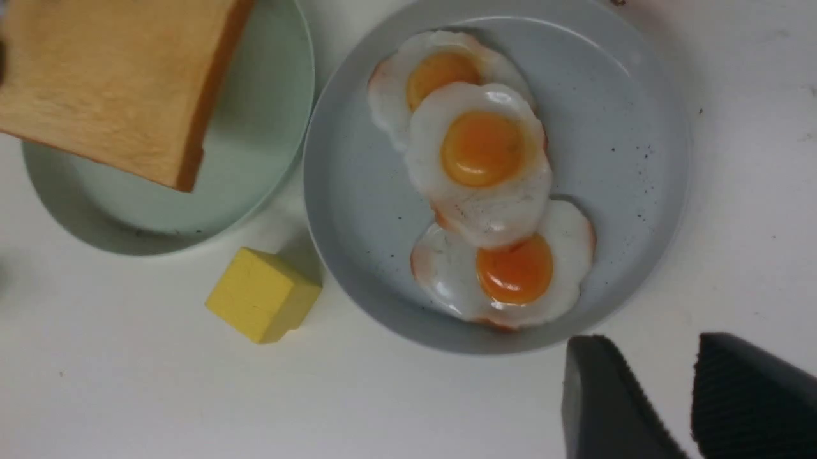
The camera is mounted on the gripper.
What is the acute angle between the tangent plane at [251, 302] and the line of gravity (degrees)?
89
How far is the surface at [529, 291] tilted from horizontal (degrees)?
20
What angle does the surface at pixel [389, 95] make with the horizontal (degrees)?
6
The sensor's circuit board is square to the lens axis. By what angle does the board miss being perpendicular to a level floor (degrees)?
73
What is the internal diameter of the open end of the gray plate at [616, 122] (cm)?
18.1
